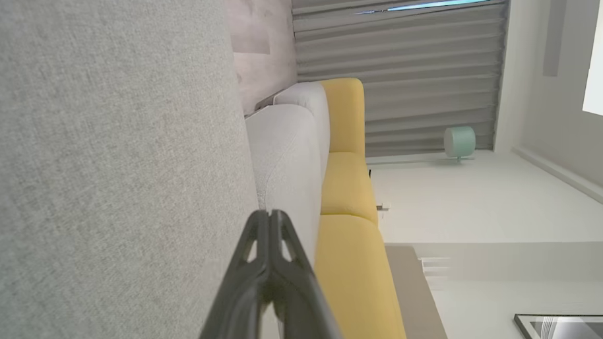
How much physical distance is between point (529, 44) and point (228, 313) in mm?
4057

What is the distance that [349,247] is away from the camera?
4.800ft

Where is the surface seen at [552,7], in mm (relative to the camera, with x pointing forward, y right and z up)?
(3093, 2207, 1427)

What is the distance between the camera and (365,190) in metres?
2.10

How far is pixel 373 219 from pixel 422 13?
2.46 m

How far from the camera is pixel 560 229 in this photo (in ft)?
6.78

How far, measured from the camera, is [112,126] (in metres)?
0.14

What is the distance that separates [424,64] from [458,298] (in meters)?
2.42

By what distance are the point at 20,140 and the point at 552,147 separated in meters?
3.80

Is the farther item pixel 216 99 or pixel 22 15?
pixel 216 99

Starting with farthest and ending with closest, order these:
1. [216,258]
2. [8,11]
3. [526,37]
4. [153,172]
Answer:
[526,37], [216,258], [153,172], [8,11]

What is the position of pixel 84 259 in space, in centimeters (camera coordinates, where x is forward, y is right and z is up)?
(12.3, -9.0, -3.7)

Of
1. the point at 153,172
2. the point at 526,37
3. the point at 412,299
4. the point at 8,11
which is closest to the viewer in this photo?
the point at 8,11

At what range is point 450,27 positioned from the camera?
132.26 inches

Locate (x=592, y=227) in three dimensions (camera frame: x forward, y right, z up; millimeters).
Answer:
(2057, 1756, -352)

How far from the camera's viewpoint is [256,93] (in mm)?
1863

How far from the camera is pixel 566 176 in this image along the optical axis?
2750 mm

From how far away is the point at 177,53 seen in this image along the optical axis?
0.21 meters

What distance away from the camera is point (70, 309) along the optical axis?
11.4 centimetres

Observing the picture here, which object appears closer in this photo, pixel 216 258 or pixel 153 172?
pixel 153 172

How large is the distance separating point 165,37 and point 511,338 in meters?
2.04

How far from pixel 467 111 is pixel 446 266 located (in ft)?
7.07

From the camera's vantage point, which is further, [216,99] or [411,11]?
[411,11]
